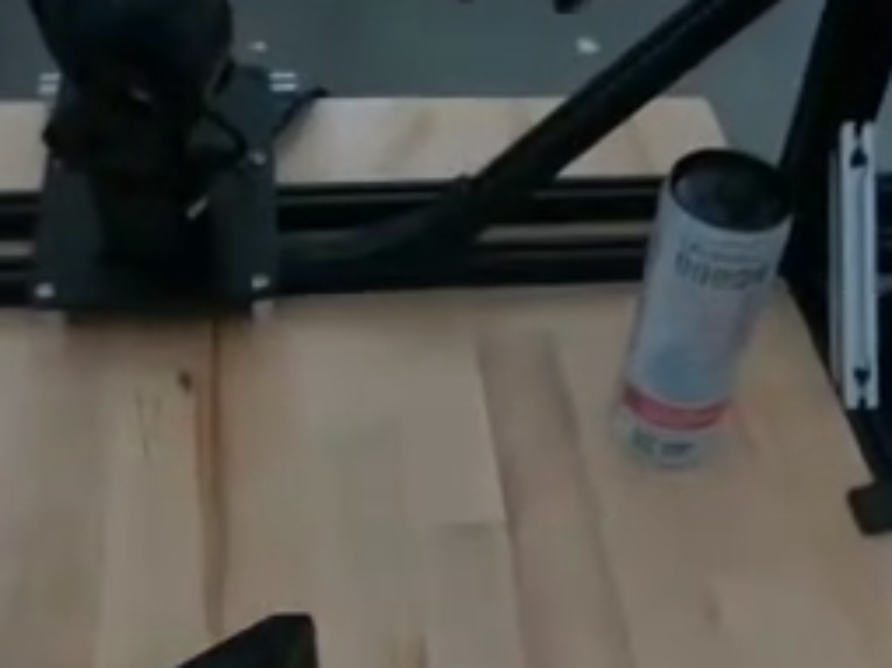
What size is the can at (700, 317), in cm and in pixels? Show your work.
True size ≈ 15.8 cm
Opposite edges: (667, 462), (739, 152)
Apparent size = √((739 − 667)² + (462 − 152)²) = 318 px
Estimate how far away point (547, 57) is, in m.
2.386
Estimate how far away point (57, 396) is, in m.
0.567
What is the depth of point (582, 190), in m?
0.695
